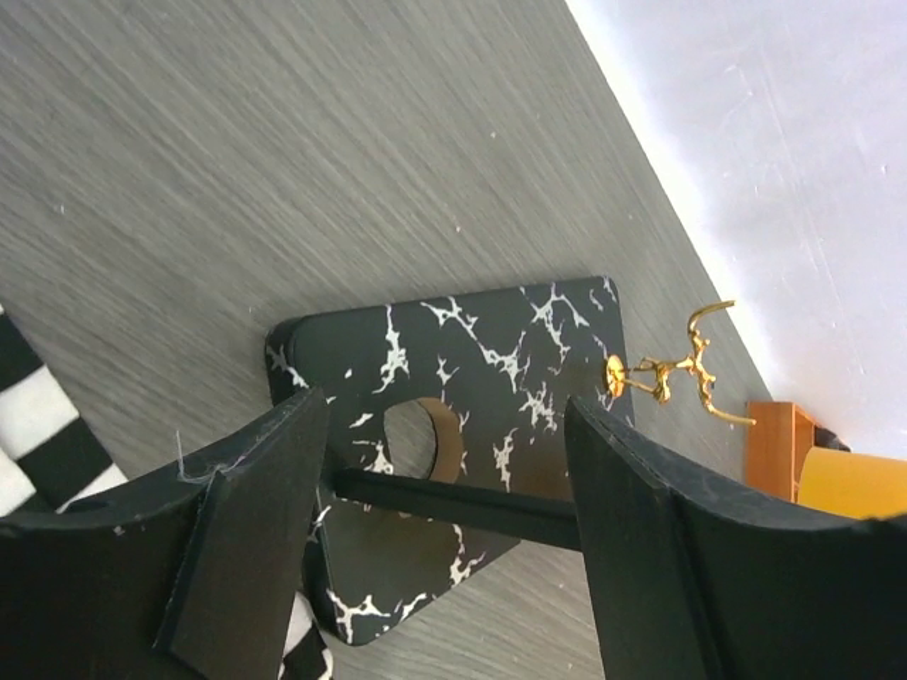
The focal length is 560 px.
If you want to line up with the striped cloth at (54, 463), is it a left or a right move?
Left!
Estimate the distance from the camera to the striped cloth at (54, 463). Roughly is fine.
Looks like 167 mm.
